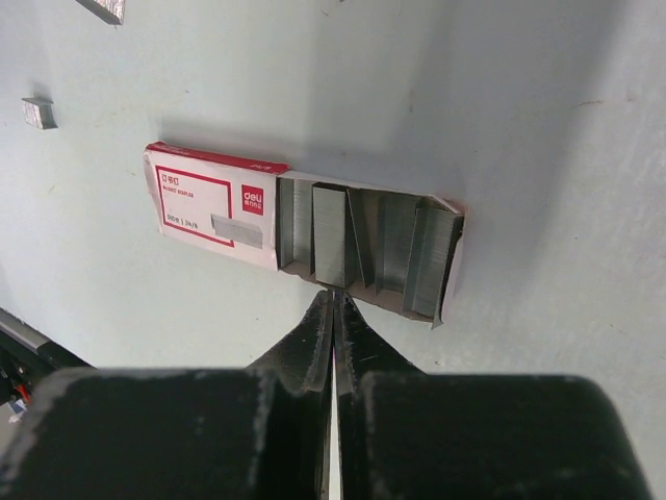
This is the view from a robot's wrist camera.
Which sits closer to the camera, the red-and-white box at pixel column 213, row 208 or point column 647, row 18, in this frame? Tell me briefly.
Point column 647, row 18 is closest.
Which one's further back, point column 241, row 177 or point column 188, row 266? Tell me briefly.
It's point column 188, row 266.
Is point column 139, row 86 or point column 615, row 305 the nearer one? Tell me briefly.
The nearer one is point column 615, row 305.
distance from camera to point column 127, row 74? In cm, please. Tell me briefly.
Depth: 17.4 cm.
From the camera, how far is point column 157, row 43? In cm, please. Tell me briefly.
Approximately 15.9 cm.
